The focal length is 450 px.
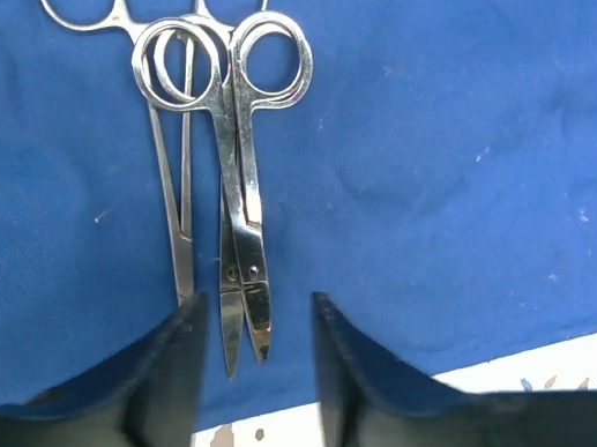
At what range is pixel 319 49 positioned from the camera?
0.517 feet

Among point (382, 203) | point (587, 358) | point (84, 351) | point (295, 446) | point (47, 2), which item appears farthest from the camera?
point (587, 358)

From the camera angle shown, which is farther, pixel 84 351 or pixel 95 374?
pixel 84 351

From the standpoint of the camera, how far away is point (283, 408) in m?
0.193

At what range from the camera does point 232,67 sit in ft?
0.489

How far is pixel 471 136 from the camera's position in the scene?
182 mm

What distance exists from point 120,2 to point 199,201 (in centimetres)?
6.7

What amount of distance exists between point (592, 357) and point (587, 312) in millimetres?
68

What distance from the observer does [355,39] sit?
0.525ft

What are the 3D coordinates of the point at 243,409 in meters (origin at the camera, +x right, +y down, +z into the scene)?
(-0.023, 0.078, 0.186)

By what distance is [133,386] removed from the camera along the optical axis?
76mm

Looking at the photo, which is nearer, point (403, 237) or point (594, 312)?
point (403, 237)

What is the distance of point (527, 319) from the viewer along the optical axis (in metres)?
0.228

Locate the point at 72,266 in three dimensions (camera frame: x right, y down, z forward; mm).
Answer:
(-77, 14, 150)

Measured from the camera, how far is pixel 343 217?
0.575 feet

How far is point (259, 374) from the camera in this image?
185 millimetres

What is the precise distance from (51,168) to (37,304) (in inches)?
1.85

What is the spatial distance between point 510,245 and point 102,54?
0.609ft

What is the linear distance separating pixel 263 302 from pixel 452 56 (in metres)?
0.118

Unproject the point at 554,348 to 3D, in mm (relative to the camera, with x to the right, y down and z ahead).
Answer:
(154, 75, 272)

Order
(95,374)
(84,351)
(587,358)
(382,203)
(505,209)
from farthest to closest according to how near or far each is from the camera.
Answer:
(587,358)
(505,209)
(382,203)
(84,351)
(95,374)

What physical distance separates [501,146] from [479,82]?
29 mm

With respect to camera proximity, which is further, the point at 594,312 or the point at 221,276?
the point at 594,312
